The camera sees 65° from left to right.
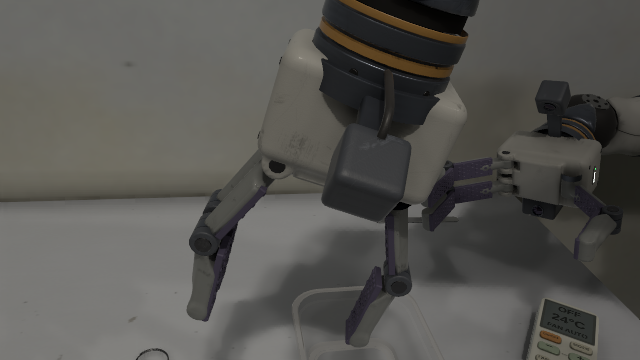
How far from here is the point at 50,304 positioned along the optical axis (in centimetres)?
44.2

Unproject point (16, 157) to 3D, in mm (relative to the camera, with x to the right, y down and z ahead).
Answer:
(-342, -25, 564)

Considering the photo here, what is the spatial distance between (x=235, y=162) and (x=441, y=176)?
0.857 ft

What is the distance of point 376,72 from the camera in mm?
197

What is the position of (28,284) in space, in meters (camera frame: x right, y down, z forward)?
(-0.269, 0.097, 0.463)

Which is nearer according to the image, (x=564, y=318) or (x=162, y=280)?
(x=564, y=318)

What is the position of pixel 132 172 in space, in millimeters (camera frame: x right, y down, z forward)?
(-223, -9, 595)

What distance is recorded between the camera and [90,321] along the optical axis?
16.79 inches

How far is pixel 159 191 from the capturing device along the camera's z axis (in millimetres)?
612

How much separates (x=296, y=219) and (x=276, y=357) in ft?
0.69

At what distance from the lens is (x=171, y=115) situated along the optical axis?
1.872ft

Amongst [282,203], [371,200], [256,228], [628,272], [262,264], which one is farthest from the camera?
[628,272]

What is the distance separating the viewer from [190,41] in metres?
0.54

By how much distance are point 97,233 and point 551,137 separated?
48.0 centimetres

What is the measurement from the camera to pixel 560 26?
596 mm

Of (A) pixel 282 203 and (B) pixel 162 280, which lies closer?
(B) pixel 162 280

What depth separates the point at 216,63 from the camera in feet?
1.81

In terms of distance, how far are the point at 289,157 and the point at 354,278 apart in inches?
11.79

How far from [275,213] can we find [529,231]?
0.30 m

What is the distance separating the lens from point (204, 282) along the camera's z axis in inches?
10.34

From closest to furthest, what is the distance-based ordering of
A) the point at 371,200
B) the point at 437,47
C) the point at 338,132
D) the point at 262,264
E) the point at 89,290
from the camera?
1. the point at 371,200
2. the point at 437,47
3. the point at 338,132
4. the point at 89,290
5. the point at 262,264

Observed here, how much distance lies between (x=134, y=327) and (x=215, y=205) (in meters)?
0.21
